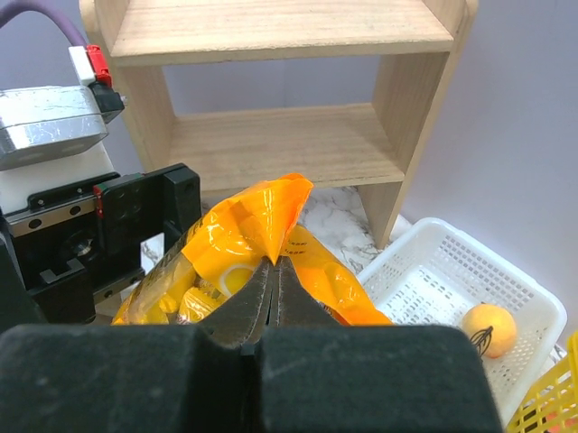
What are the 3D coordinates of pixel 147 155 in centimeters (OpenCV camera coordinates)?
(-19.7, -8.6, 48.4)

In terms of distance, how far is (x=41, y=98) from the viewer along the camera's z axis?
0.500 feet

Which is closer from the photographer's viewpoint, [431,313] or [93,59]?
[93,59]

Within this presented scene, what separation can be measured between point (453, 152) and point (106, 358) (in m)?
0.647

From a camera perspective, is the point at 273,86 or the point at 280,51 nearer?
the point at 280,51

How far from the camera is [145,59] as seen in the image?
0.368 metres

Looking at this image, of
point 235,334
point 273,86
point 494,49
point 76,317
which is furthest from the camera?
point 273,86

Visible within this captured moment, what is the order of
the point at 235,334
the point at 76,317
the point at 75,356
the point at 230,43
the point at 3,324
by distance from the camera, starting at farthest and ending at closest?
1. the point at 230,43
2. the point at 76,317
3. the point at 3,324
4. the point at 235,334
5. the point at 75,356

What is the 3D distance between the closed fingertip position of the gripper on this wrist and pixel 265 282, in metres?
0.037

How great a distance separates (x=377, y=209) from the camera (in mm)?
706

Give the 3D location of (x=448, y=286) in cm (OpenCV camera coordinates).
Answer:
(29.8, 13.0, 67.1)

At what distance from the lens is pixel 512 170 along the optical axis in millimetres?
533

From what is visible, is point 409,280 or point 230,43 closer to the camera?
point 230,43

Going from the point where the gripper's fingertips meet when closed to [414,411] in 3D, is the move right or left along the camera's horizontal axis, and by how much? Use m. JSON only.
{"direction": "right", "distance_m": 0.016}

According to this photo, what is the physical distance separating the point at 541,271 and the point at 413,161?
28.7 cm

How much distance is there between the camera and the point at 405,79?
520 millimetres

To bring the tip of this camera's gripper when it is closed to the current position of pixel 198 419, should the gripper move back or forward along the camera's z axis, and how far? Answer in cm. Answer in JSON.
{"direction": "back", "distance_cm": 10.9}

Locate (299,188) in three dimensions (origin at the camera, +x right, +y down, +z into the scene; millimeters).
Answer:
(3, -12, 142)

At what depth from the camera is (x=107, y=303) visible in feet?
0.807

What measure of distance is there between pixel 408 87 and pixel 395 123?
2.86 inches

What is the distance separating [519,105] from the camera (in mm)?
483

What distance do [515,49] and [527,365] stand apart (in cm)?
43.0

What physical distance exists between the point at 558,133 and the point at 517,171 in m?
0.080

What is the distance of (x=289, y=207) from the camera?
0.455ft

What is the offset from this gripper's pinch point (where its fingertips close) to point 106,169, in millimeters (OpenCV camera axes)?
(-100, -48, 53)

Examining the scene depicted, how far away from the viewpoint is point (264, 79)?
0.851 meters

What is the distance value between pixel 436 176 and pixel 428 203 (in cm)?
6.7
